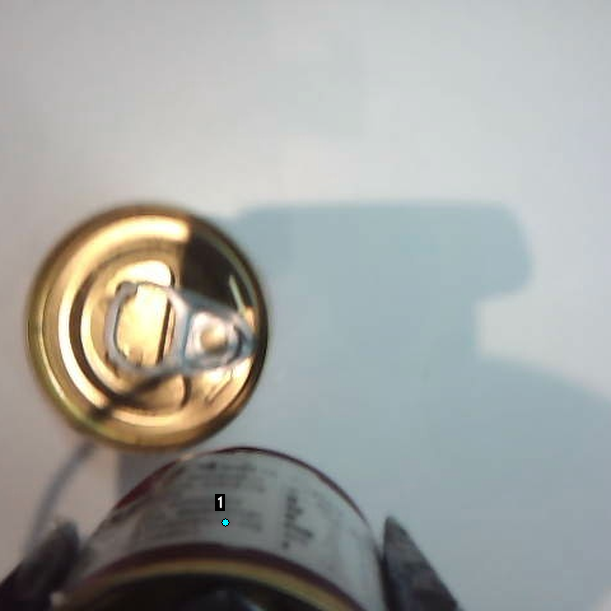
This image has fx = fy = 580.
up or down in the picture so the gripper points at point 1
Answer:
up
